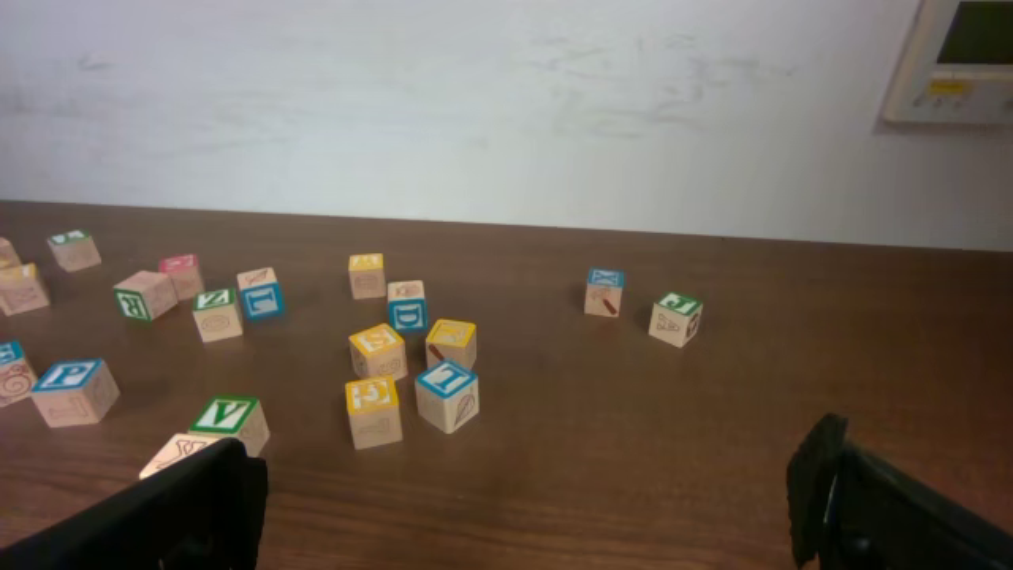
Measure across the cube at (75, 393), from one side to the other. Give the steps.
Physical span ≈ 4.2 cm
Opposite edges: (72, 361), (79, 424)
Span in the image = sqrt((79 - 72)^2 + (424 - 361)^2) = 63 px
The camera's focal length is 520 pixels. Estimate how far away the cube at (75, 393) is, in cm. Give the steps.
Depth = focal length * physical span / span in the image = 520 * 4.2 / 63 = 34.7 cm
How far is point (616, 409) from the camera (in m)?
0.356
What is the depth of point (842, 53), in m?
0.507
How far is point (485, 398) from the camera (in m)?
0.364
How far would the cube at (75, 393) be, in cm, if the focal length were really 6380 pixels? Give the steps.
Depth = focal length * physical span / span in the image = 6380 * 4.2 / 63 = 425.3 cm
